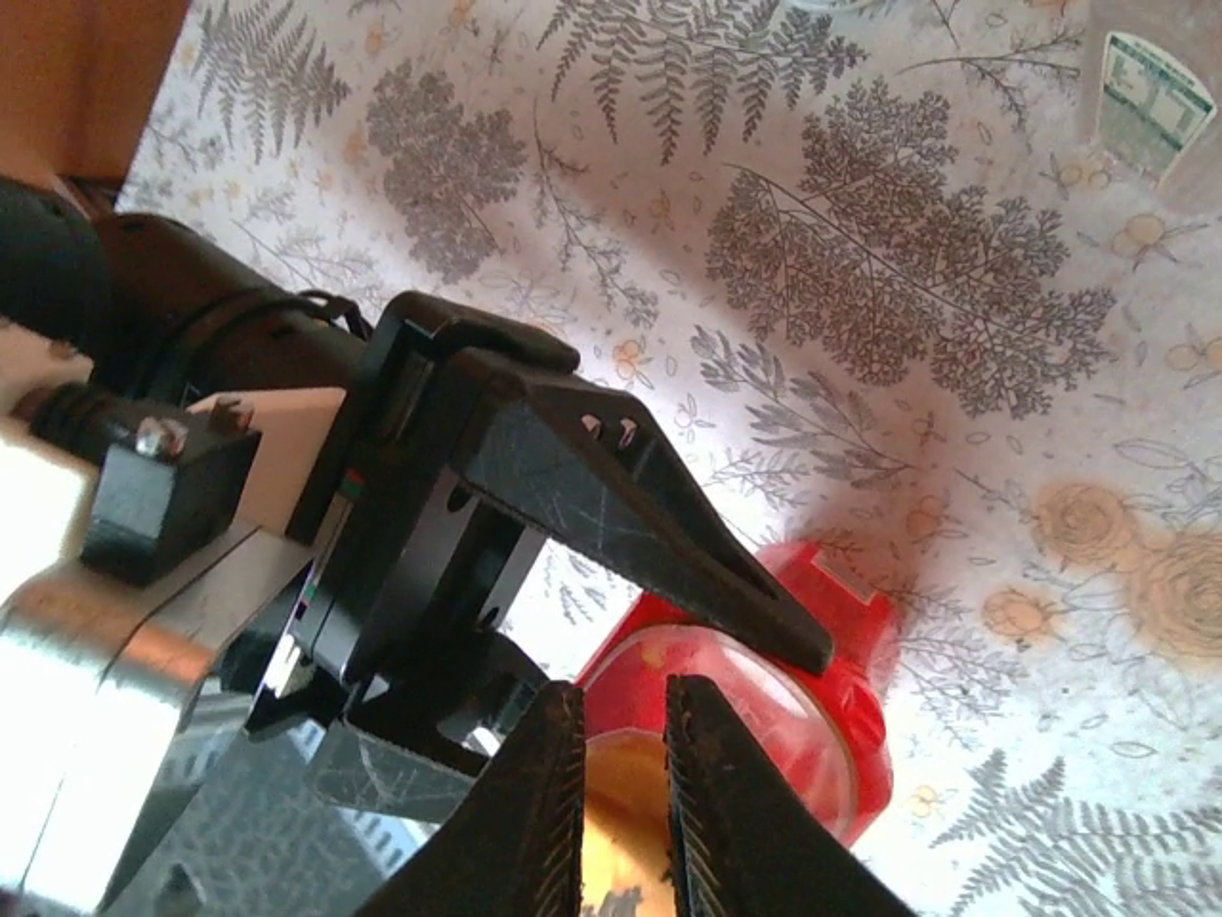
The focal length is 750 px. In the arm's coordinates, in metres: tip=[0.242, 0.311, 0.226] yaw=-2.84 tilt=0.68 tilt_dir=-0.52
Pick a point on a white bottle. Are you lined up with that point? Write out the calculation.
White bottle: at (1152, 65)
Where the gripper would land, going straight down: (744, 644)
Gap right in the picture ≈ 0.072 m
Gap up in the picture ≈ 0.125 m
Picture right, in the arm's axes = (cos(yaw), sin(yaw)) = (cos(-2.84), sin(-2.84)) = (-0.955, -0.297)
Picture up, in the arm's axes = (-sin(yaw), cos(yaw)) = (0.297, -0.955)
Move = gap right × picture right + gap up × picture up = 0.072 × (-0.955, -0.297) + 0.125 × (0.297, -0.955) = (-0.032, -0.141) m
Target = tip + move = (0.242, 0.311) + (-0.032, -0.141) = (0.210, 0.170) m
Distance to move = √((-0.032)² + (-0.141)²) = 0.145 m
Lined up (within 0.02 m)? 0.145 ≥ 0.02, so no
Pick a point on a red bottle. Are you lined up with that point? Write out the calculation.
Red bottle: at (821, 730)
Where the gripper would land, going straight down: (744, 644)
Gap right in the picture ≈ 0.012 m
Gap up in the picture ≈ -0.014 m
Picture right, in the arm's axes = (cos(yaw), sin(yaw)) = (cos(-2.84), sin(-2.84)) = (-0.955, -0.297)
Picture up, in the arm's axes = (-sin(yaw), cos(yaw)) = (0.297, -0.955)
Move = gap right × picture right + gap up × picture up = 0.012 × (-0.955, -0.297) + (-0.014) × (0.297, -0.955) = (-0.016, 0.010) m
Target = tip + move = (0.242, 0.311) + (-0.016, 0.010) = (0.226, 0.321) m
Distance to move = √((-0.016)² + 0.010²) = 0.019 m
Lined up (within 0.02 m)? 0.019 < 0.02, so yes
